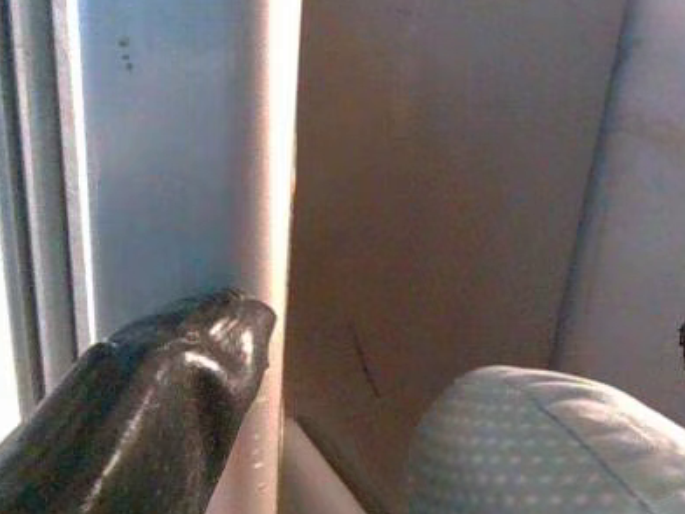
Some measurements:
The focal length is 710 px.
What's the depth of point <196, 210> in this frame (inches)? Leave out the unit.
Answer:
4.0
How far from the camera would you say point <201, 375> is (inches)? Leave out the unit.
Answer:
3.2
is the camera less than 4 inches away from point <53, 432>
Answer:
yes
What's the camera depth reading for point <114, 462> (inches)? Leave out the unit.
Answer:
2.6
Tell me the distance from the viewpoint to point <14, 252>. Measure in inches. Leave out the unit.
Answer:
4.5
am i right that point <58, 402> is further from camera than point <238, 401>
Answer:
no
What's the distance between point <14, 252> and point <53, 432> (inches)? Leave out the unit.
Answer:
2.2
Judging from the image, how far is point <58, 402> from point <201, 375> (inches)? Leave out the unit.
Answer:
0.6
